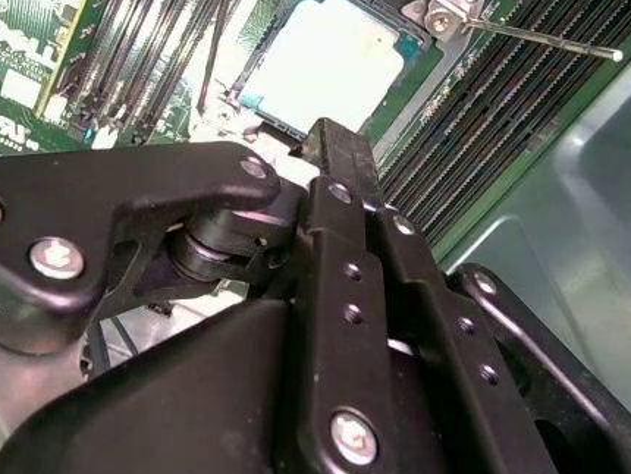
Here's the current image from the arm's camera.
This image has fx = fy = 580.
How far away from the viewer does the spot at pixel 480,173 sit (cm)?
23.3 centimeters or so.
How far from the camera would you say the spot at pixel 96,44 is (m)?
Looks like 0.198 meters.
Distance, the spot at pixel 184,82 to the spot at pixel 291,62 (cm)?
Around 4.2 centimeters.
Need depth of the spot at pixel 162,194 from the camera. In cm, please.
Somewhere near 9.2 centimeters.
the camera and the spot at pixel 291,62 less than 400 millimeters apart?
Yes
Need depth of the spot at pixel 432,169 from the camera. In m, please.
Approximately 0.231 meters.
